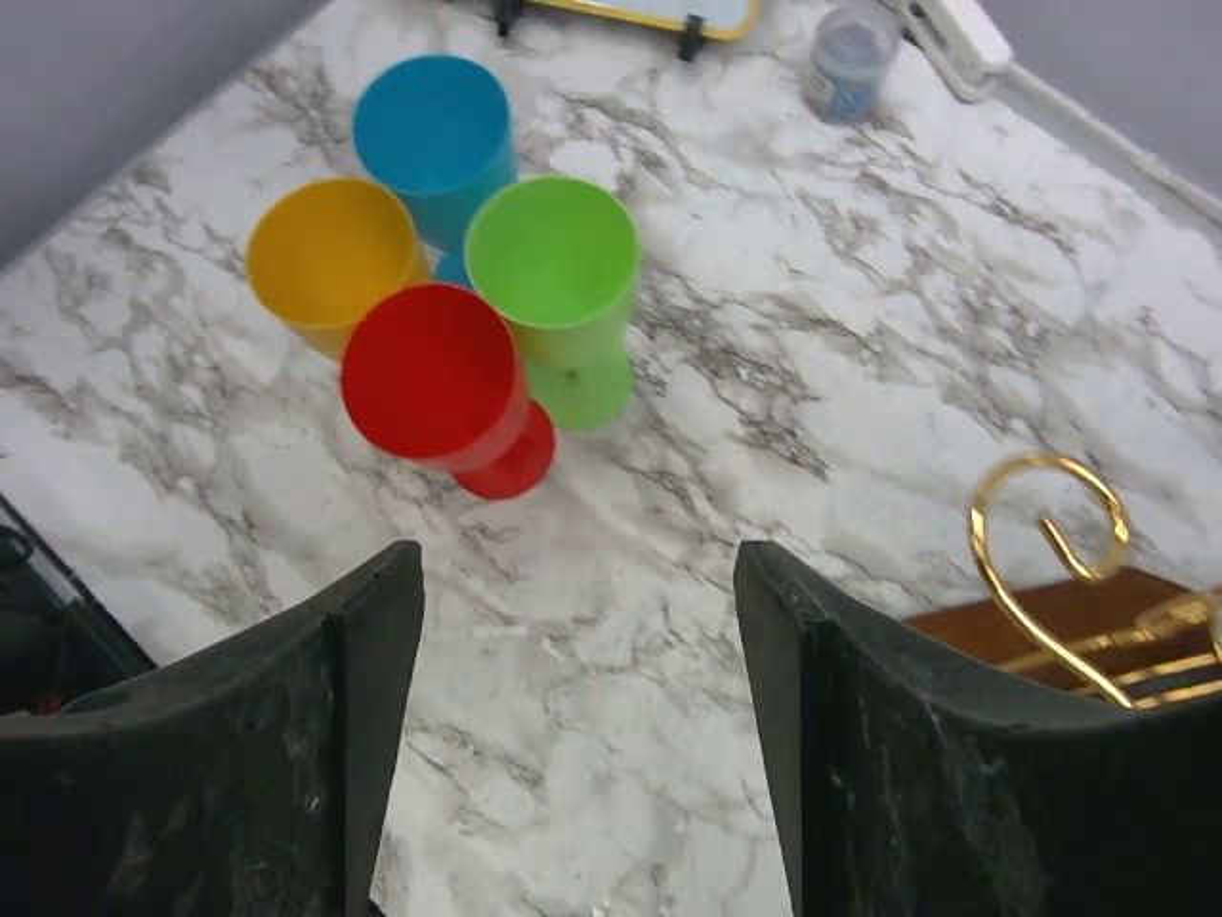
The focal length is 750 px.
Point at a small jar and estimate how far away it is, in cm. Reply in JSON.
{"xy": [854, 48], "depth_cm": 52.6}
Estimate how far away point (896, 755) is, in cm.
7.1
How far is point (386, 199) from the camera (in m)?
0.373
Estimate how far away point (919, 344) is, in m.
0.519
